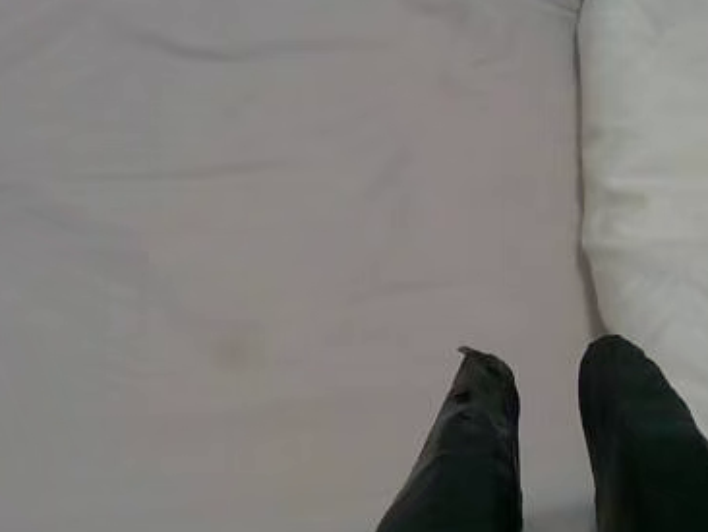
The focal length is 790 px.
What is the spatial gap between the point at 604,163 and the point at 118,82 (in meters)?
0.35

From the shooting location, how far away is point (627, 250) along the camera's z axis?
35.9cm

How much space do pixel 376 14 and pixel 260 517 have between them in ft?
1.12

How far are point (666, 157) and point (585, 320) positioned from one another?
0.09 metres

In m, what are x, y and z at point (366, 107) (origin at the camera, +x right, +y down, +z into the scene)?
(0.009, -0.100, 0.514)

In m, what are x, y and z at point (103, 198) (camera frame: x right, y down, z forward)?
(-0.153, -0.041, 0.524)

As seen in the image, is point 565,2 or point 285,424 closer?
point 285,424

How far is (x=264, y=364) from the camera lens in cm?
43.7

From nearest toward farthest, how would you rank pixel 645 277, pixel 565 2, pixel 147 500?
1. pixel 645 277
2. pixel 147 500
3. pixel 565 2

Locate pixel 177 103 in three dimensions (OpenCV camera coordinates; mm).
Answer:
(-115, -107, 556)

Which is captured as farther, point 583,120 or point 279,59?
point 279,59

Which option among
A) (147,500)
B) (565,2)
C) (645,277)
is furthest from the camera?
(565,2)

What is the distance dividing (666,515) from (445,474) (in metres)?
0.02

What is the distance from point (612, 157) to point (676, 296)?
91 millimetres

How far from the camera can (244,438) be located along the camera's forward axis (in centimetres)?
42.0

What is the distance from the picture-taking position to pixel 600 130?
408 mm

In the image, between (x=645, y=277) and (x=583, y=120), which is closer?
(x=645, y=277)

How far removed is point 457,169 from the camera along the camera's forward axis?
46.9 centimetres

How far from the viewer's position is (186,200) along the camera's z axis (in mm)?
508

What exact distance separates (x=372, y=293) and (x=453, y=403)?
0.35 metres

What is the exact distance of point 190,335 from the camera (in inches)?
18.01

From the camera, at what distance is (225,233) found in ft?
1.60

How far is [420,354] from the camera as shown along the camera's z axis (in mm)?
415
